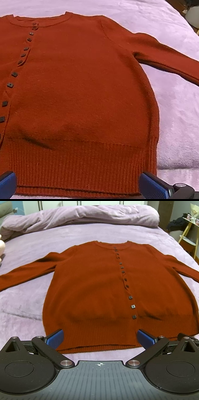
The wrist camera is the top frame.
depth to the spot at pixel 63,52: 0.40 m
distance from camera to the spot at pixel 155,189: 0.10 m
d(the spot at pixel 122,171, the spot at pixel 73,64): 0.22 m
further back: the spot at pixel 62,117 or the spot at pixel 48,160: the spot at pixel 62,117
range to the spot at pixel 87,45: 0.43 m
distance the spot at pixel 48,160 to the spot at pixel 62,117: 0.06 m
